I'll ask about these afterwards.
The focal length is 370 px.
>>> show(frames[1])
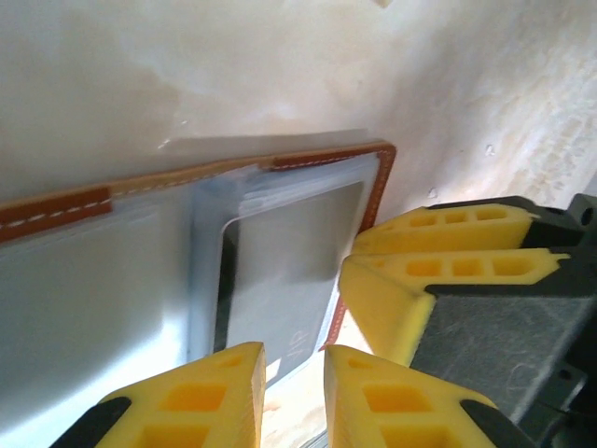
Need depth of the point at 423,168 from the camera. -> ~6.4 inches
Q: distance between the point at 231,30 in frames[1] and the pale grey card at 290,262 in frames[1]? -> ~2.6 inches
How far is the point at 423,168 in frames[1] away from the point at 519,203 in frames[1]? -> ~1.6 inches
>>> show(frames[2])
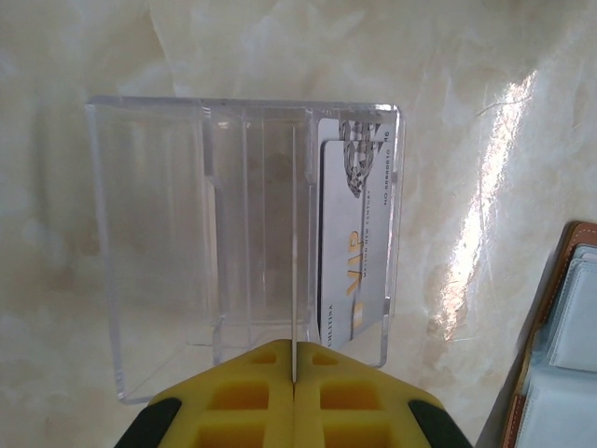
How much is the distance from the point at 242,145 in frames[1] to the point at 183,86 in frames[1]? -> ~0.9 inches
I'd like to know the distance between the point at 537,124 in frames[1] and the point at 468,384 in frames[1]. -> ~8.1 inches
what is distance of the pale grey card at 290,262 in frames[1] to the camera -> ~4.5 inches
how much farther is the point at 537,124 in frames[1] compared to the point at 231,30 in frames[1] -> ~6.3 inches
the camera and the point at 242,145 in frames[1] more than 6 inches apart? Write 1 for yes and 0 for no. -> 0
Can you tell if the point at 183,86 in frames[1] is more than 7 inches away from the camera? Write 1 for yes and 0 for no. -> 0
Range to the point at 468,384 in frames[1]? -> ~4.1 inches
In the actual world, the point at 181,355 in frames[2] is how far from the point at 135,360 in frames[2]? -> ~0.9 inches
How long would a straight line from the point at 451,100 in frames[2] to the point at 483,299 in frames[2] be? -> ~4.1 inches
